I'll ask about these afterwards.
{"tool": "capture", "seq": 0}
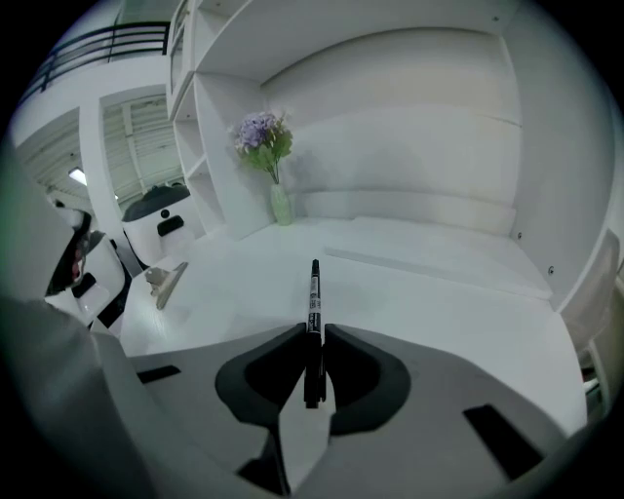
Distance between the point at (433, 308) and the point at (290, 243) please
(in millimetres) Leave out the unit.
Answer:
296
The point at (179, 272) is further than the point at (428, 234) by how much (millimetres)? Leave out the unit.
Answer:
40
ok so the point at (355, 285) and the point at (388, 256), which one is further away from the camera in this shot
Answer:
point at (388, 256)
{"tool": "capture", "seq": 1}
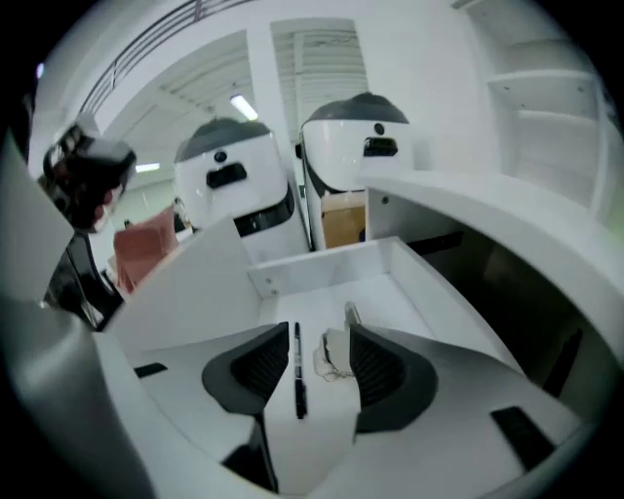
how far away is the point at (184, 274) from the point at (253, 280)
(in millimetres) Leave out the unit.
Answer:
149
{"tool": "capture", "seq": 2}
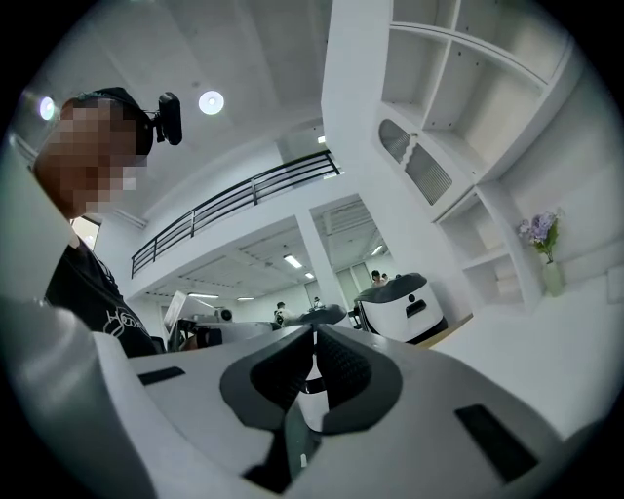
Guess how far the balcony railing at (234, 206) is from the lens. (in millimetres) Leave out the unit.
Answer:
2730
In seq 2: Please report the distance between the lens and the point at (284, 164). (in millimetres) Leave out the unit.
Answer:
2889
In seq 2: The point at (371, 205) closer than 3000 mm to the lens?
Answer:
Yes
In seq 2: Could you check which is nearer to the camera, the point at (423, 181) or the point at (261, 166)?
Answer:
point at (423, 181)
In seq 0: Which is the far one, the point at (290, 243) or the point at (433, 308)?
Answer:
point at (290, 243)
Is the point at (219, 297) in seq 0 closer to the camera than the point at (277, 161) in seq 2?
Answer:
Yes
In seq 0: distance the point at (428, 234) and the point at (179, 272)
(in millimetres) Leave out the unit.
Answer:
601
